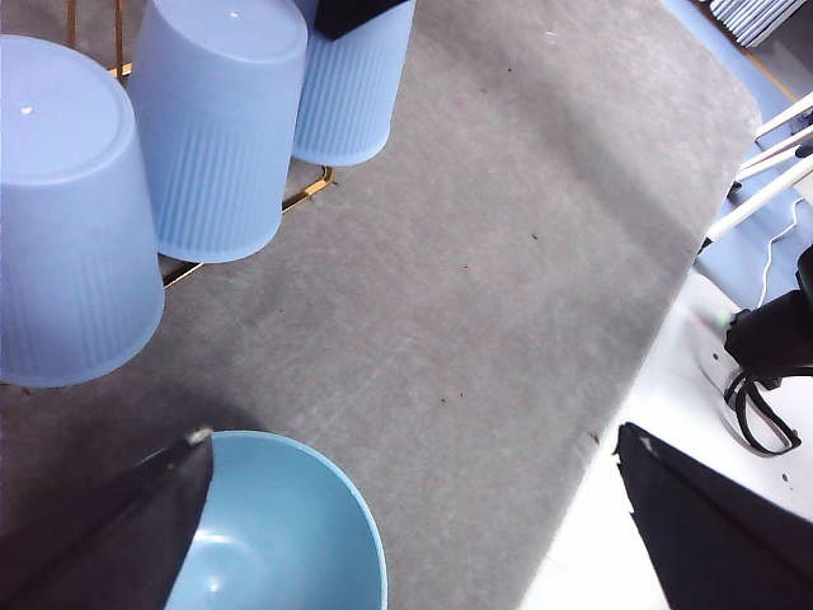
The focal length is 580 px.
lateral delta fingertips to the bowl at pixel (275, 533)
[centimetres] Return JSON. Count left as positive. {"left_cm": 6.4}
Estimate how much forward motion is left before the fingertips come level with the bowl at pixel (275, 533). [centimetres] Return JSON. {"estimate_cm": 10.3}
